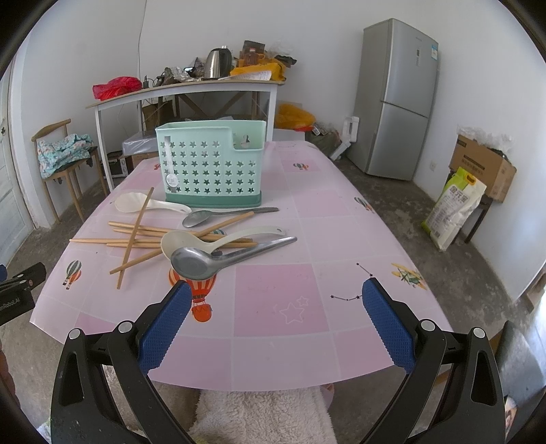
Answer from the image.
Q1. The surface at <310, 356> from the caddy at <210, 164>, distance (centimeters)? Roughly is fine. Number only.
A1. 29

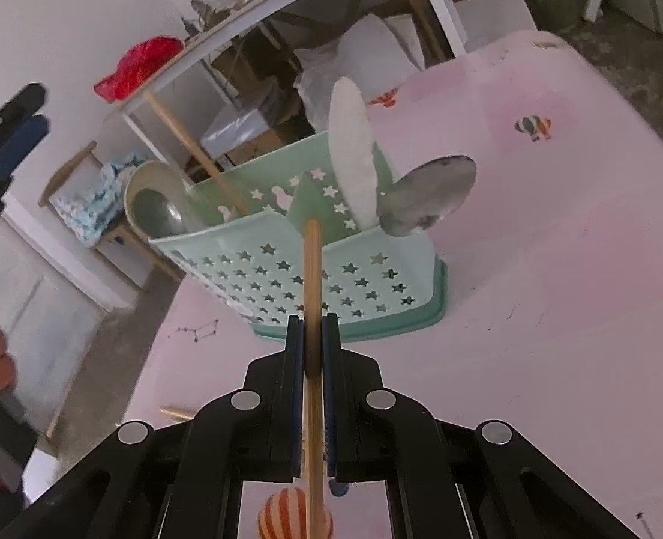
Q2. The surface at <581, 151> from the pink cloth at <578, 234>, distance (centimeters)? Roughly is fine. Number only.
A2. 10

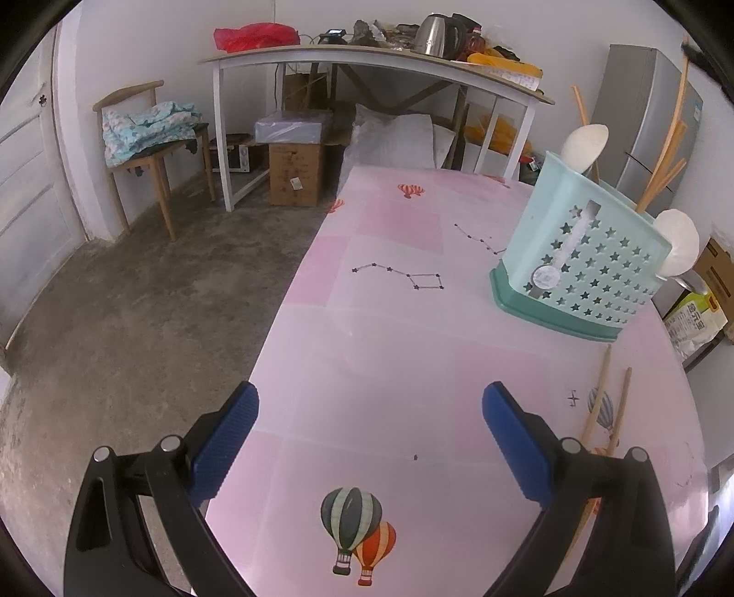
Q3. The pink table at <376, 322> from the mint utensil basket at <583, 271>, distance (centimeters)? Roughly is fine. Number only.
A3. 18

